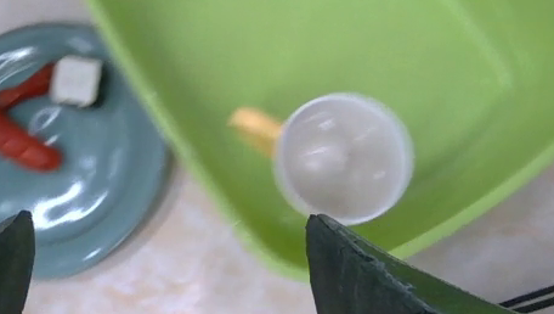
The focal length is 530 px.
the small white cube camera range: 16.1 inches.
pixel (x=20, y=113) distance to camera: 16.8 inches.
